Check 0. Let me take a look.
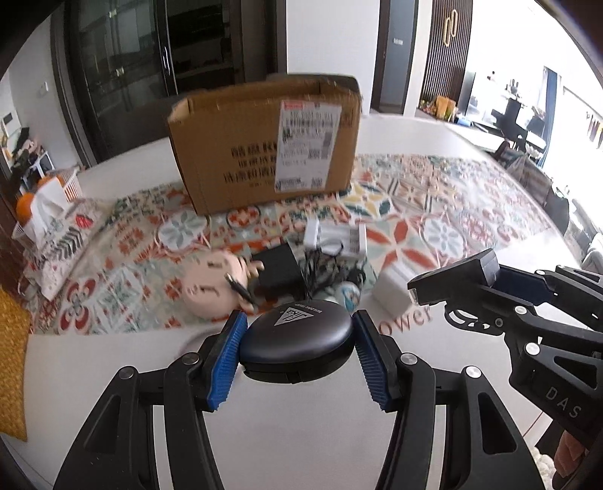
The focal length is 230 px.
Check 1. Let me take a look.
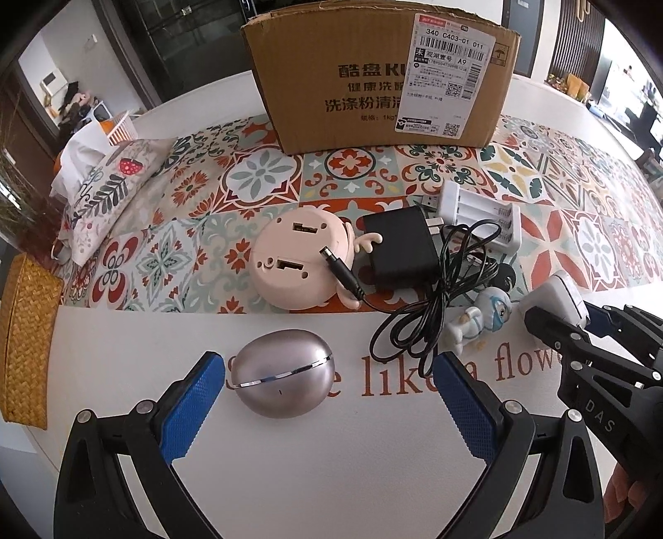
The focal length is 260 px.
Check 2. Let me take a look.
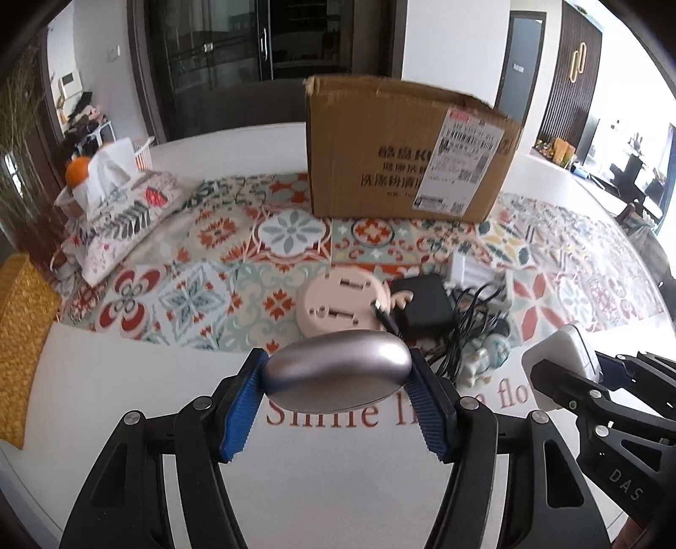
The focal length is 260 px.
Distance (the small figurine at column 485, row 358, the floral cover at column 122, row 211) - 43.0 cm
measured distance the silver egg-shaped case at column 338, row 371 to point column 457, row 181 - 26.1 cm
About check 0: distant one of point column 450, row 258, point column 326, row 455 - point column 450, row 258
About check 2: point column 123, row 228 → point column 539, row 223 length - 62.0 cm
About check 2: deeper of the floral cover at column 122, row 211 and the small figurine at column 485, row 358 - the floral cover
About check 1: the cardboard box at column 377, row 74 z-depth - 15.5 cm
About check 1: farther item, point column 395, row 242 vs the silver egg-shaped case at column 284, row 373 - point column 395, row 242
